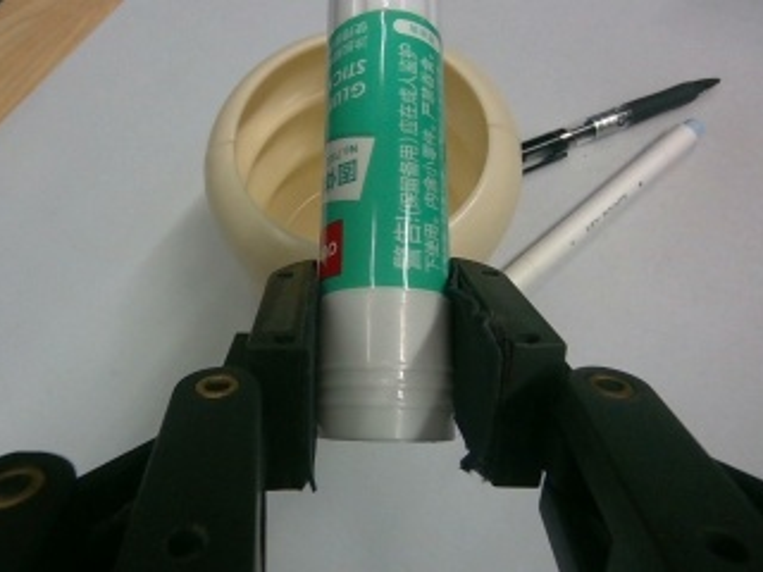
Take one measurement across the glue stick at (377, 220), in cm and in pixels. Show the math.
Actual span ≈ 2.3 cm
Endpoints: (325, 220), (447, 220)
Span in pixels = 447 − 325 = 122 px
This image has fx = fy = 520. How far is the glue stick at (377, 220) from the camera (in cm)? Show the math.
Distance = focal length × actual span ÷ span in pixels = 520 × 2.3 ÷ 122 = 9.8 cm
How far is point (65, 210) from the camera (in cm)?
27.0
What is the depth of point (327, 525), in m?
0.213
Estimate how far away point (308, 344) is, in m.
0.079
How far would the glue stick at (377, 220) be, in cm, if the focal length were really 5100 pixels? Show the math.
Distance = focal length × actual span ÷ span in pixels = 5100 × 2.3 ÷ 122 = 96.1 cm
